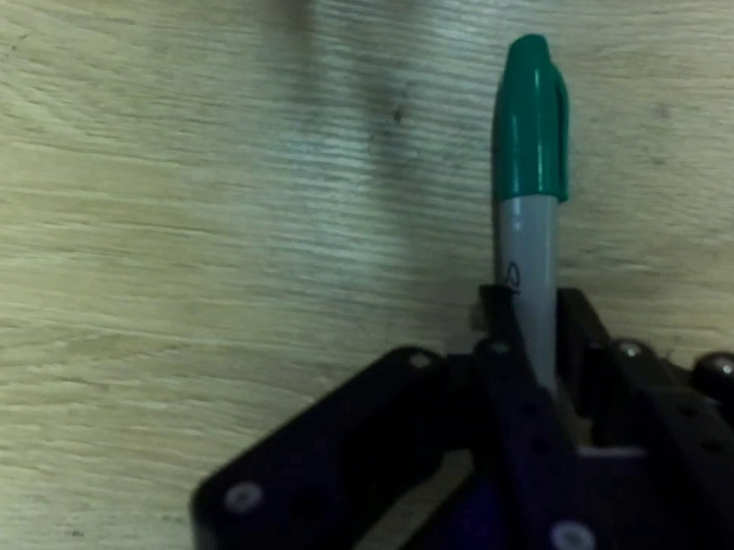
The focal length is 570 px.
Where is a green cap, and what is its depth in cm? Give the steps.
Position in the image: (531, 96)
Edge pixels: (494, 118), (568, 118)
Span in the image = 568 − 494 = 74 px
Real span ≈ 2.3 cm
Depth = focal length × real span ÷ span in the image = 570 × 2.3 ÷ 74 = 17.7 cm
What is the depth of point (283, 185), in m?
0.185
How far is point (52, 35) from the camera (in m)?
0.188
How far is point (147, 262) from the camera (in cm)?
18.3
